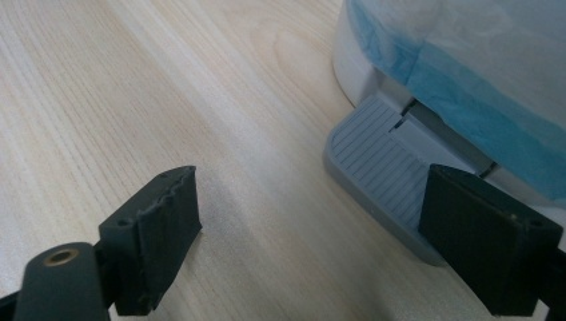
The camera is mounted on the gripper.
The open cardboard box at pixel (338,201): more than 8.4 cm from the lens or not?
Open cardboard box not visible.
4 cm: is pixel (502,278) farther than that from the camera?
Yes.
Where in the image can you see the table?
(135,100)
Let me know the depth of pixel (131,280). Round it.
About 6 cm.
